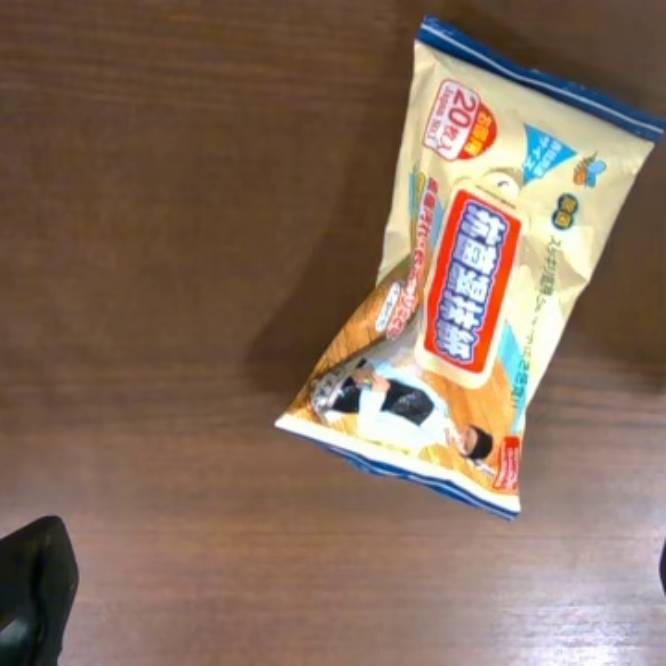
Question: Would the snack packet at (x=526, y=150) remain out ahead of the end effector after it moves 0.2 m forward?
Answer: yes

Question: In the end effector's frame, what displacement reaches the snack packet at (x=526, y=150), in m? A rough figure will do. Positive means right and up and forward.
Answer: (0.08, 0.02, 0.24)

